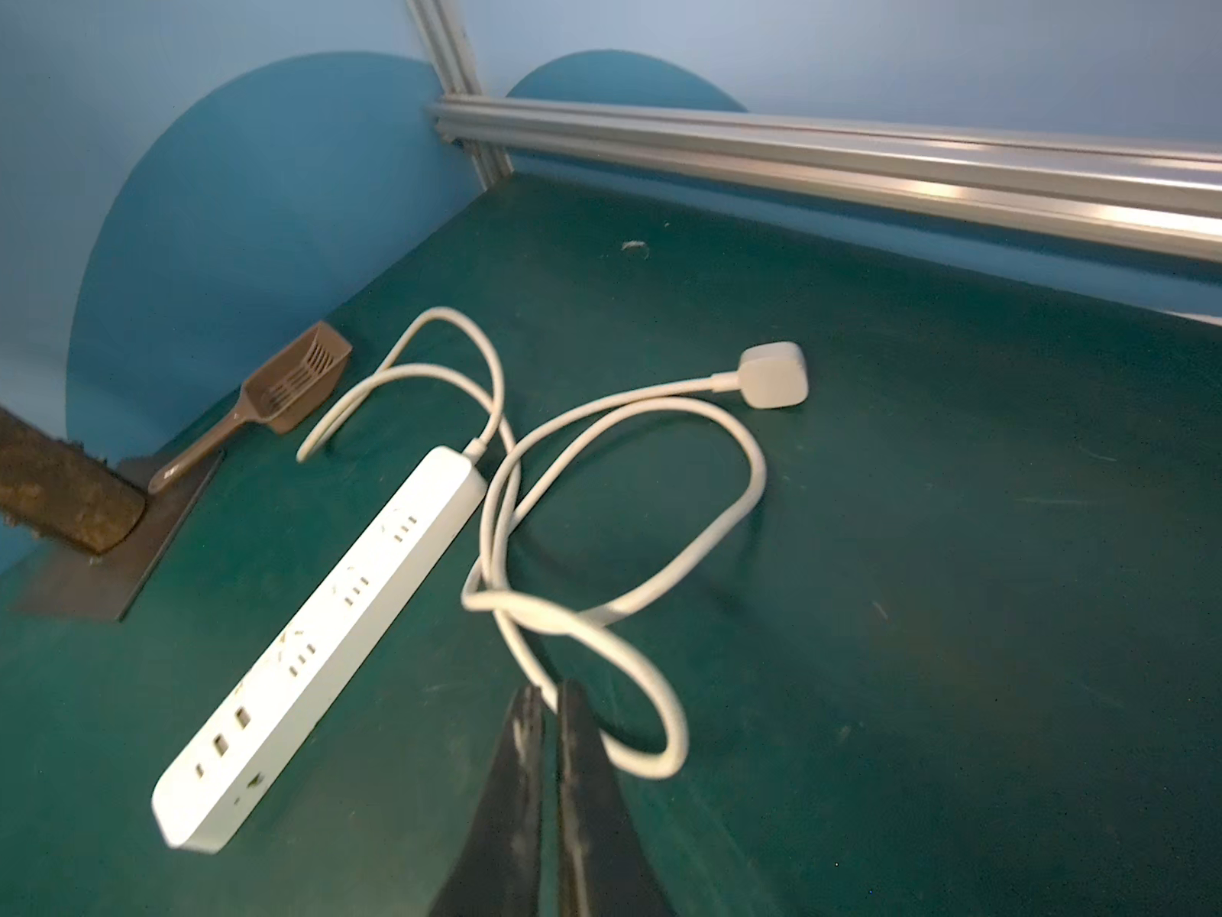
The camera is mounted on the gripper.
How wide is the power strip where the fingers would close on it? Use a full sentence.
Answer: In reality, the power strip is 4.6cm wide.
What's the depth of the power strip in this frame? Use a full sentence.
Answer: The power strip is at a depth of 25.6cm.
